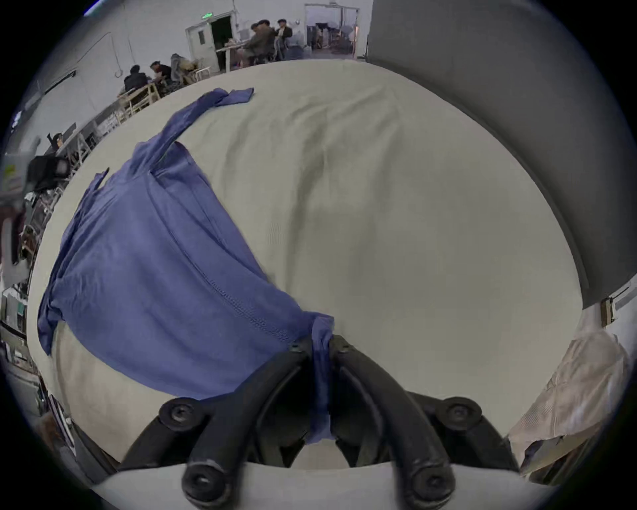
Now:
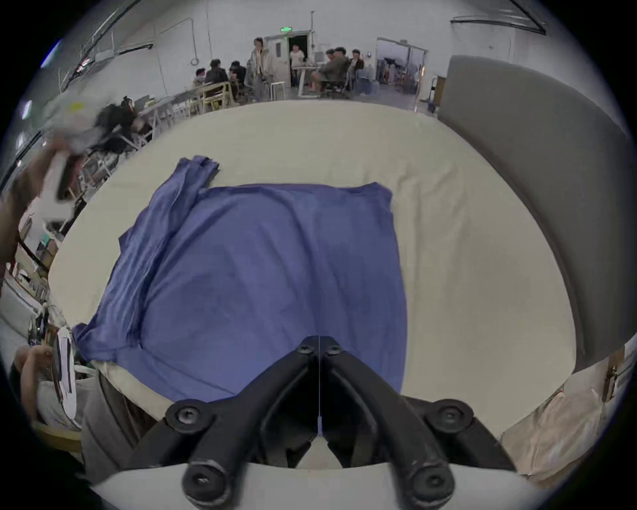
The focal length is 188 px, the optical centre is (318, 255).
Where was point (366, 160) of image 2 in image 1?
[258, 103]
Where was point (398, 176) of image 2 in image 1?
[296, 107]
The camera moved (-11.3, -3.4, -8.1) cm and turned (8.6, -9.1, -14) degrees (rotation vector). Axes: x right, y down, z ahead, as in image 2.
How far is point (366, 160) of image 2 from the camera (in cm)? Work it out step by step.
Match in image 1: (258, 103)
Lens distortion: too large to triangulate
Depth ≈ 40.6 cm
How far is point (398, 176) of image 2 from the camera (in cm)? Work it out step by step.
Match in image 1: (296, 107)
Lens distortion: too large to triangulate
Depth ≈ 37.1 cm
